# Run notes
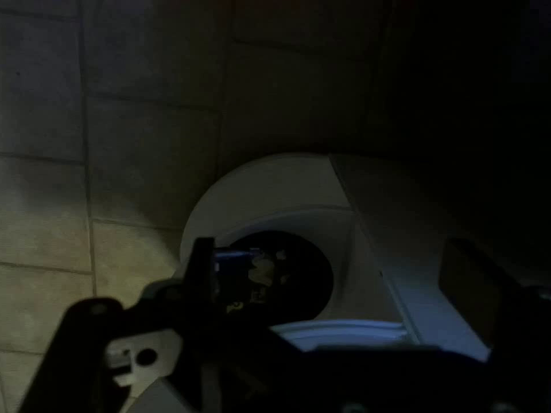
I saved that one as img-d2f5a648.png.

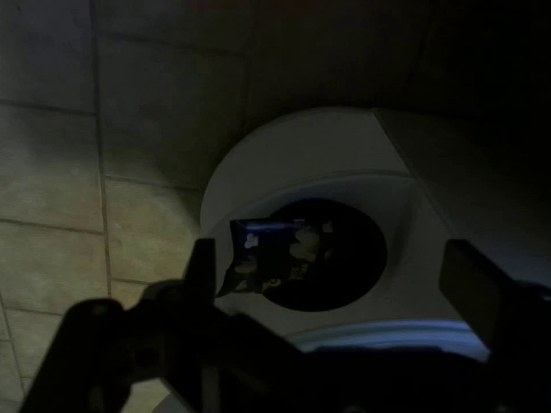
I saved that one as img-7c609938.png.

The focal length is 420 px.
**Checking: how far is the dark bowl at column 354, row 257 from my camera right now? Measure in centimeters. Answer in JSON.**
{"result_cm": 56.5}

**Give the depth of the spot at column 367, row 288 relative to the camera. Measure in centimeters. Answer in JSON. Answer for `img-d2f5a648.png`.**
{"result_cm": 54.4}

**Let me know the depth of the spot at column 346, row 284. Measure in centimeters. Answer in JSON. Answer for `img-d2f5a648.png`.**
{"result_cm": 64.0}

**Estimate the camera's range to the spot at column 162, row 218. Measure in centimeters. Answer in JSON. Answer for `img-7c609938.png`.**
{"result_cm": 99.4}

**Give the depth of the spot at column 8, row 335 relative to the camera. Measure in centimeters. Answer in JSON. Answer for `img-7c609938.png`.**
{"result_cm": 120.8}

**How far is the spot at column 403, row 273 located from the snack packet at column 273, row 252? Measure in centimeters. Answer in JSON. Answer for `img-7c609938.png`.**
{"result_cm": 17.4}

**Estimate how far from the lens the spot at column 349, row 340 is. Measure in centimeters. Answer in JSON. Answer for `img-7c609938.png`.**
{"result_cm": 33.1}

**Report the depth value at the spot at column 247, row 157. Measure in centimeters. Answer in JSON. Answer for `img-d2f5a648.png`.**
{"result_cm": 96.2}

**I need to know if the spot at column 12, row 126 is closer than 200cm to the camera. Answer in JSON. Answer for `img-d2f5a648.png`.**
{"result": true}

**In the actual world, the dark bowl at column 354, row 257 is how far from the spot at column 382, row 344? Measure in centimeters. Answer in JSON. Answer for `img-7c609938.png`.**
{"result_cm": 24.0}

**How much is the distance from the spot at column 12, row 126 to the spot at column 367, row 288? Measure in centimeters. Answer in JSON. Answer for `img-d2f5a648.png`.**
{"result_cm": 84.2}

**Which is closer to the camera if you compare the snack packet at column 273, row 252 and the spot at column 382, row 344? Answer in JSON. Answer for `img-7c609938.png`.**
{"result": "spot at column 382, row 344"}

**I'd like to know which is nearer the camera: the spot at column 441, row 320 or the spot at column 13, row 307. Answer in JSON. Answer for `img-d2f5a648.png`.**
{"result": "spot at column 441, row 320"}

